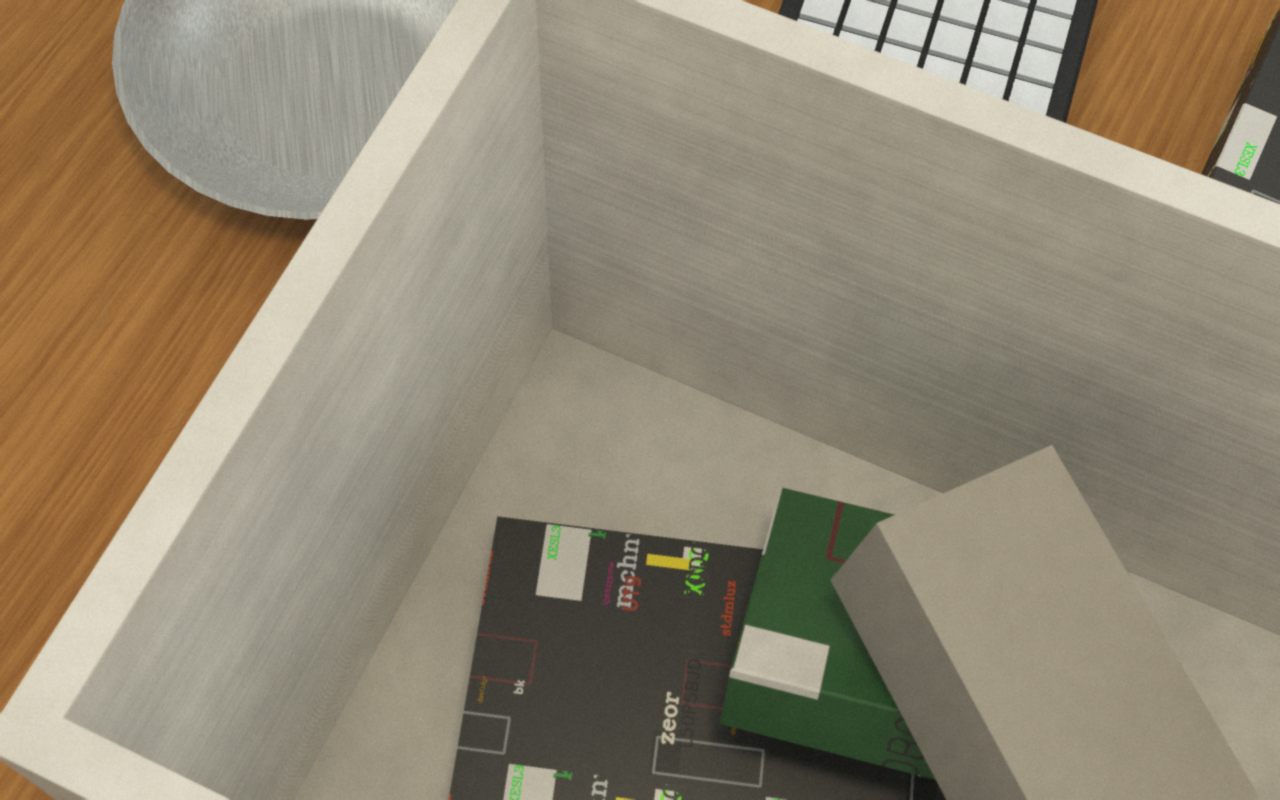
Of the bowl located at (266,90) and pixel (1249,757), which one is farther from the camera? the bowl located at (266,90)
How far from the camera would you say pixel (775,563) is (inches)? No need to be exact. 21 in
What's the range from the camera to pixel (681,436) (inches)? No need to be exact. 25 in
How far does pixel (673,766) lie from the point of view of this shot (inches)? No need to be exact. 22 in
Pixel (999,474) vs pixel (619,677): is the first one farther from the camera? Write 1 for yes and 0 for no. 0
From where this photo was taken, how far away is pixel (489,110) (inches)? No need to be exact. 19 in
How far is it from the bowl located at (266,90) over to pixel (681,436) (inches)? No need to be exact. 9 in
